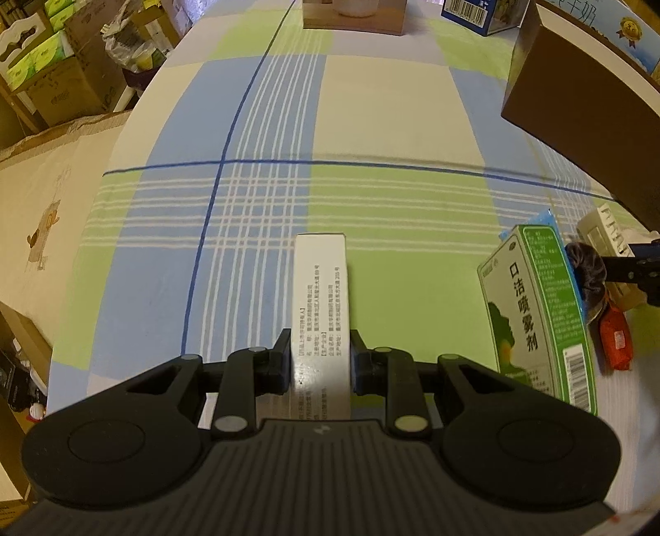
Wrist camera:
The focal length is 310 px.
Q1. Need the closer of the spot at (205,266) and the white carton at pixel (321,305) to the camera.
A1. The white carton at pixel (321,305) is closest.

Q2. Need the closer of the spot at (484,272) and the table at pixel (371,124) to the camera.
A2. The spot at (484,272) is closest.

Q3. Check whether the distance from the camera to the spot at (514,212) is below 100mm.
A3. No

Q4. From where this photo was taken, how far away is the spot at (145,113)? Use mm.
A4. Approximately 260mm.

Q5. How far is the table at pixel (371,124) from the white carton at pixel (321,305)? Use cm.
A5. About 18.1cm apart.

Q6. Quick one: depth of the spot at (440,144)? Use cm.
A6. Maybe 23.7cm.

